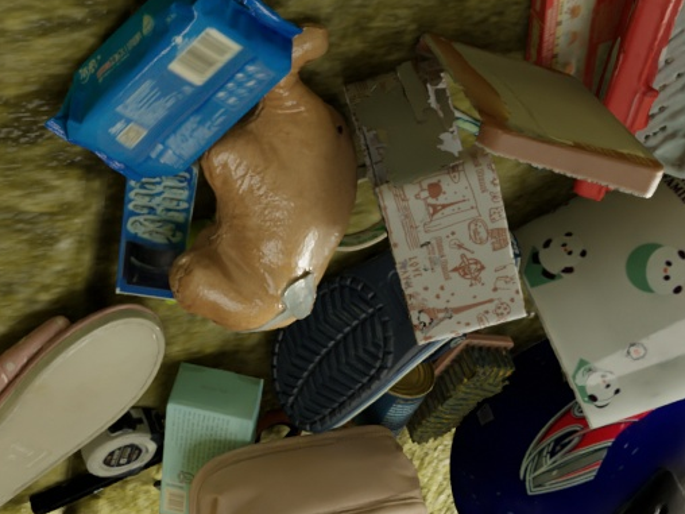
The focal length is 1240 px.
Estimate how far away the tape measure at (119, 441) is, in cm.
108.3
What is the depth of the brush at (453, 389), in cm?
118.4
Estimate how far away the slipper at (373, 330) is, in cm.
105.0
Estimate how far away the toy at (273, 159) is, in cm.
87.4
